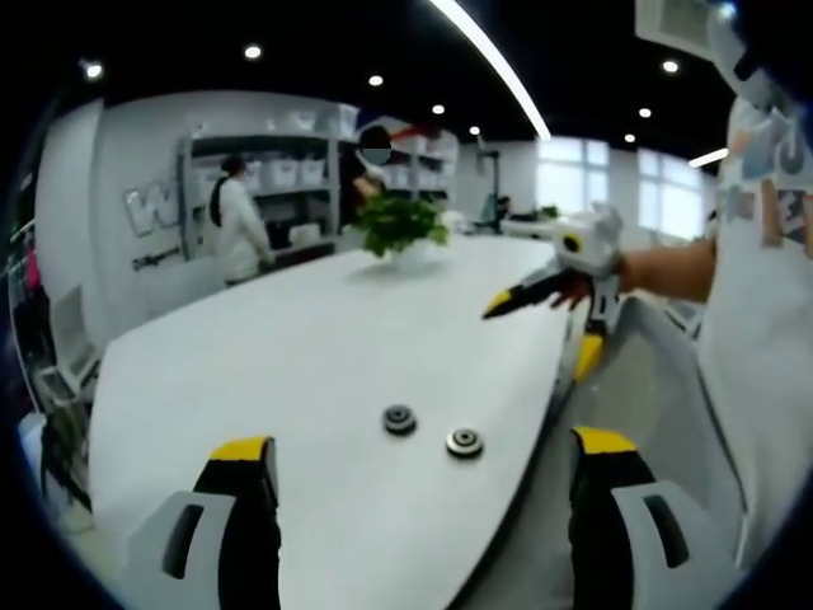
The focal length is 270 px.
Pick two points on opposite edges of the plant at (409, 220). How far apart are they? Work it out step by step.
Physical size ≈ 28.9 cm
Edges: (359, 230), (438, 215)
Size in pixels = √((438 − 359)² + (230 − 215)²) = 80 px
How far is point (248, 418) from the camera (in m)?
0.32
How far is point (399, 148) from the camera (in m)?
2.98
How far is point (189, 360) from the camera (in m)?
0.45
